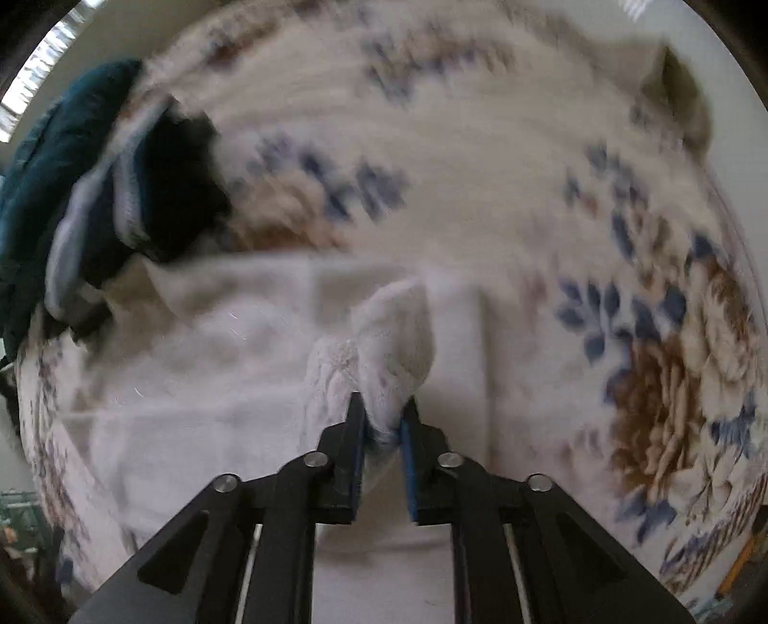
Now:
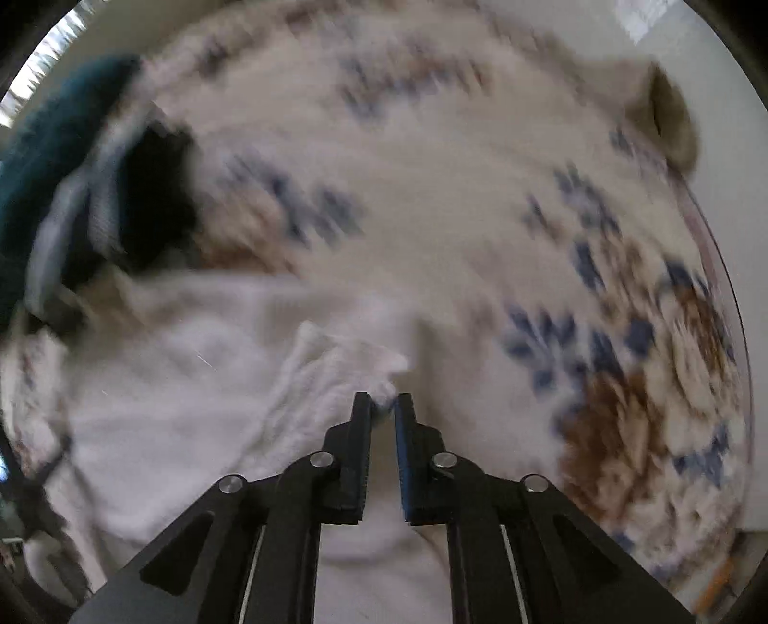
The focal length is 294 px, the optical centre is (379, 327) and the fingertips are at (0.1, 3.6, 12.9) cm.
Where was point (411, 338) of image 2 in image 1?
[472, 309]
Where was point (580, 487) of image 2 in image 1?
[629, 452]
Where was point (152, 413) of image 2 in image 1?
[186, 406]
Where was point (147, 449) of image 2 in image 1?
[179, 445]
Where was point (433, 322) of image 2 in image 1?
[491, 293]
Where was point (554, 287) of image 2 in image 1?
[596, 258]
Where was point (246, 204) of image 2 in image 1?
[281, 186]
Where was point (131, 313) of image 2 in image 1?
[163, 303]
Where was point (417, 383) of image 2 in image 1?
[480, 355]
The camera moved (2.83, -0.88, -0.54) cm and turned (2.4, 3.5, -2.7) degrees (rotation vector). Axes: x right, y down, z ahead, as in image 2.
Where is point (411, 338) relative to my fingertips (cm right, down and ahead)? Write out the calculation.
Match in image 1: (472, 309)
Lens distortion: small
Without the rotation = (472, 309) rotated by (-2.4, -3.5, 2.7) degrees = (453, 325)
Parallax in x = 453 − 411 = 42 px
Pixels from centre = 453 − 379 = 74 px
Depth = (focal length × move right − pixels from centre × move ahead) / parallax = (294 × 2.83 − 74 × (-0.54)) / 42 = (832.02 − (-39.96)) / 42 = 871.98 / 42 = 20.8 cm
Right of the camera = (x − centre x) × depth / focal length = (411 − 379) × 20.8 / 294 = 2.3 cm
Down from the camera = (y − centre y) × depth / focal length = (338 − 327) × 20.8 / 294 = 0.8 cm
Offset = (right, down, depth) − fingertips = (2.3, 0.8, 20.8) − (0.1, 3.6, 12.9) = (2.2, -2.8, 7.9) cm
Between the fingers? no
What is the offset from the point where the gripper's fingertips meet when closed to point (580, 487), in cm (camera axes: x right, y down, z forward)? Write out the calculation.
Match in image 1: (629, 452)
Lens distortion: too large to triangulate
Estimated depth ≈ 17.1 cm
Right of the camera ≈ 16.3 cm
Down from the camera ≈ 13.1 cm
Offset = (right, down, depth) − fingertips = (16.3, 13.1, 17.1) − (0.1, 3.6, 12.9) = (16.2, 9.5, 4.2) cm
Between the fingers? no
